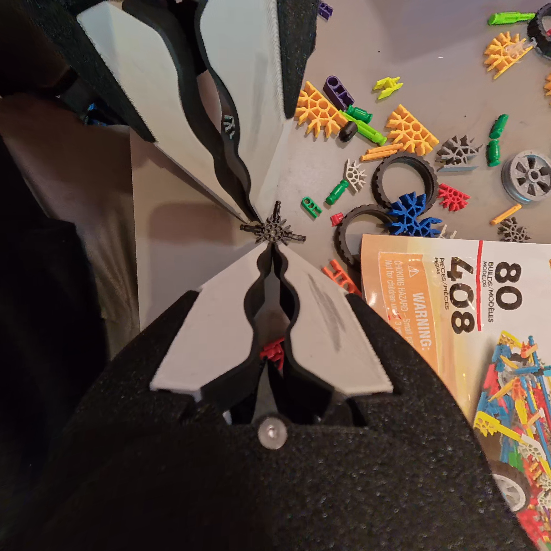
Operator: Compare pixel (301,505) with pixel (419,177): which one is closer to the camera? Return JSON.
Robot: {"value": "pixel (301,505)"}
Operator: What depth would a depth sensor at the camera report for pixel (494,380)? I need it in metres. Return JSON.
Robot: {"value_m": 0.162}
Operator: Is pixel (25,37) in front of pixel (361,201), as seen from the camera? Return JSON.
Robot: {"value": false}
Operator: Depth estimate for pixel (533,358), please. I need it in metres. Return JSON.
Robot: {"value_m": 0.167}
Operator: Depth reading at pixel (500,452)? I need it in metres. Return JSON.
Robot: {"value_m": 0.157}
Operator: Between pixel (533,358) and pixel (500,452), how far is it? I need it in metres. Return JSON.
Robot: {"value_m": 0.064}
